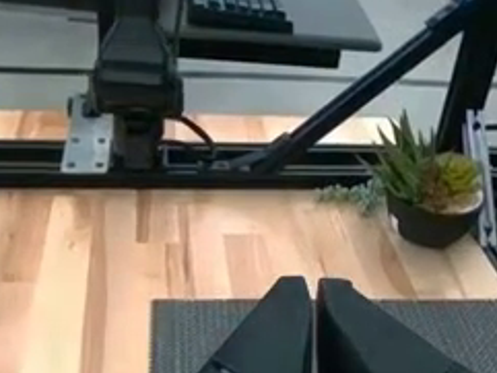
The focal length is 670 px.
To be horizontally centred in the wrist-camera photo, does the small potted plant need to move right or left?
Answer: left
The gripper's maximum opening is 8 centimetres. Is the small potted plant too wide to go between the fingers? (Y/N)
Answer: Y.
